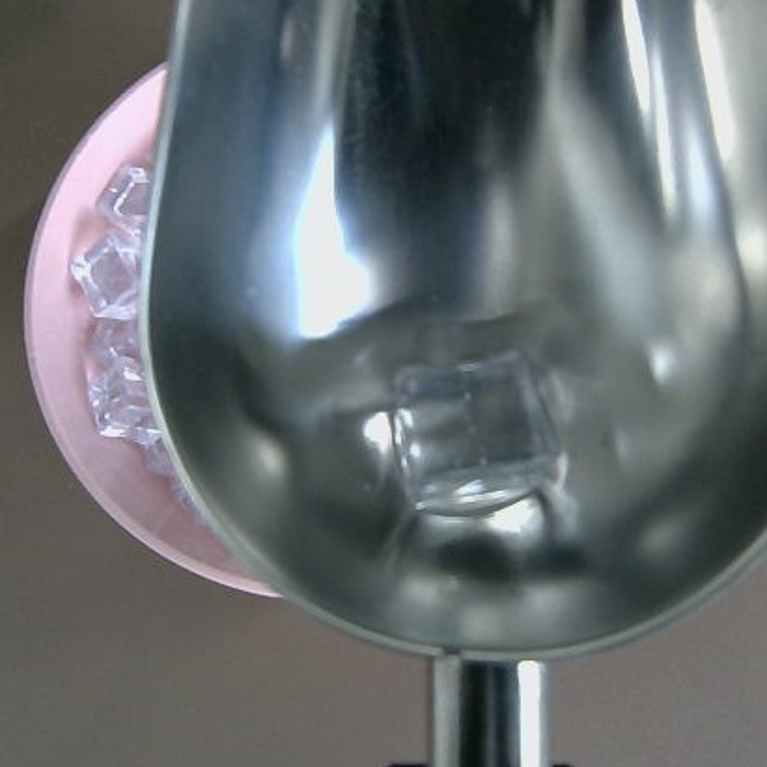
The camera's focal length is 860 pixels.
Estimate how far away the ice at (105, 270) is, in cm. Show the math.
Physical size ≈ 2.8 cm
Opposite edges: (105, 236), (105, 316)
Apparent size = 316 - 236 = 80 px
Distance from the camera = focal length × physical size / apparent size = 860 × 2.8 / 80 = 30.1 cm
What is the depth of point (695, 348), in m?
0.138
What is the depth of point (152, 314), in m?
0.125
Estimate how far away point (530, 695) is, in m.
0.112
